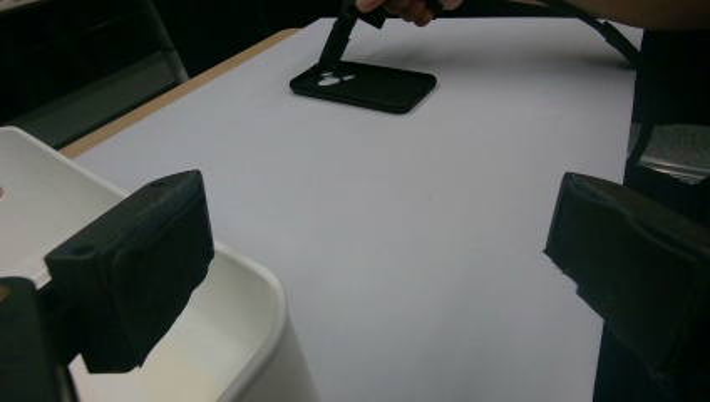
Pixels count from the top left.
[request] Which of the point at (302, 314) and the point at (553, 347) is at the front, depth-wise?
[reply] the point at (553, 347)
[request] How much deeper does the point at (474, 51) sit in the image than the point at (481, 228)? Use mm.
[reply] 227 millimetres
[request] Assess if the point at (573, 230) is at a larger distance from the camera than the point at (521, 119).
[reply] no
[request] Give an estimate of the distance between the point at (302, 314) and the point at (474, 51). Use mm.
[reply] 408 millimetres
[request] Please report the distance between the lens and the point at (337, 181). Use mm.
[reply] 301 millimetres
